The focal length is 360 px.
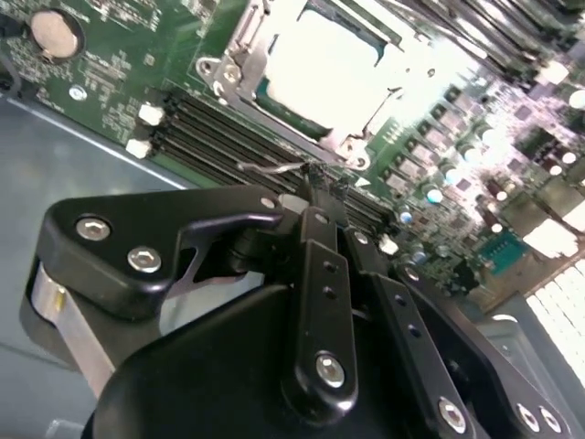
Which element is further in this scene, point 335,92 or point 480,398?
point 335,92

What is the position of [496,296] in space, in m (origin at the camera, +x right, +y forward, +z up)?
(0.125, 0.218, -0.048)

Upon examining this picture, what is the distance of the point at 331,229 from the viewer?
11.7cm

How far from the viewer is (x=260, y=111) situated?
0.18 metres

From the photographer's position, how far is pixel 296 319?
7.2 cm

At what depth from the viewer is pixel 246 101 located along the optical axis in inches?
7.14

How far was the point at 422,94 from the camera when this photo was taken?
0.18 metres

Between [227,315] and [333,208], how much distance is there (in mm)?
75

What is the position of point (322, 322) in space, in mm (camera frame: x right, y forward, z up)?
(6, 72, -21)

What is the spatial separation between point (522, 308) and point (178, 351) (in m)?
0.21

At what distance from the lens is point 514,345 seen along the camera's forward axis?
184mm

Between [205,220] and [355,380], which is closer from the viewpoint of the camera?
[355,380]

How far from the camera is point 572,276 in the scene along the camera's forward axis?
18.6 cm

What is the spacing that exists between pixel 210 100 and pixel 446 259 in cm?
17.5

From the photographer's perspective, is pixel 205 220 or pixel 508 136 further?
pixel 508 136

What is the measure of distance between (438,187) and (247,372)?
0.18 metres

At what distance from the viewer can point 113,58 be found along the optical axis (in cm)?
17.6

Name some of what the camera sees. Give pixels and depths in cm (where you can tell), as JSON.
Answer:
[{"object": "round silver coin battery", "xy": [55, 31], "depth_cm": 16.5}, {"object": "green circuit board", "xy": [101, 82], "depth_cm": 18.3}, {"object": "cpu cover", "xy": [249, 31], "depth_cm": 16.2}, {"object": "thin silvery wire locking lever", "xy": [275, 169]}]
